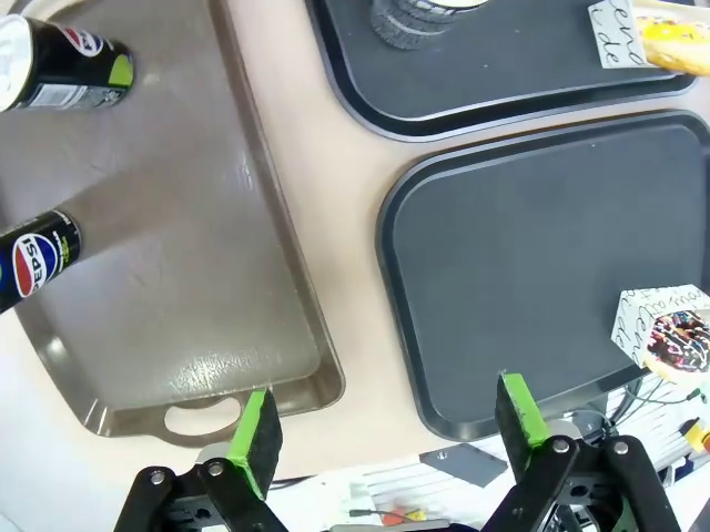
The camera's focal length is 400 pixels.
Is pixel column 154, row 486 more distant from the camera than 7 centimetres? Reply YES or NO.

YES

